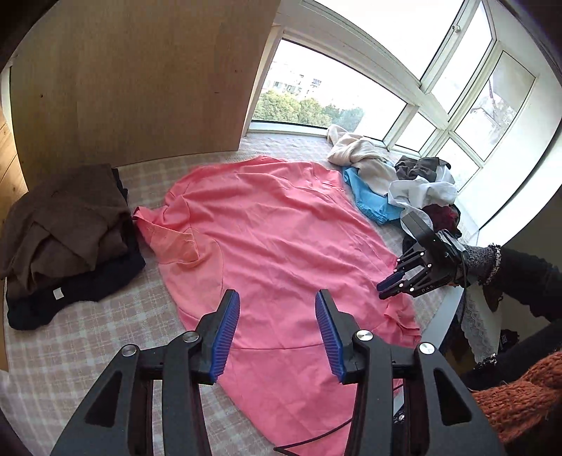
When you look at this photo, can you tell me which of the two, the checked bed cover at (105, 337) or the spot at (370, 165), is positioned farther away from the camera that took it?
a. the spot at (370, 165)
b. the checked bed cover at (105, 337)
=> a
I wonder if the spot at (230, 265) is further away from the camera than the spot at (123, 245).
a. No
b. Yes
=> b
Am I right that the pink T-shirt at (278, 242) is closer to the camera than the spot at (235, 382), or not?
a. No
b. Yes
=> a
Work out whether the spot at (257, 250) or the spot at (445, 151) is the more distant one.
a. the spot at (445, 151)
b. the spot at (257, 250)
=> a
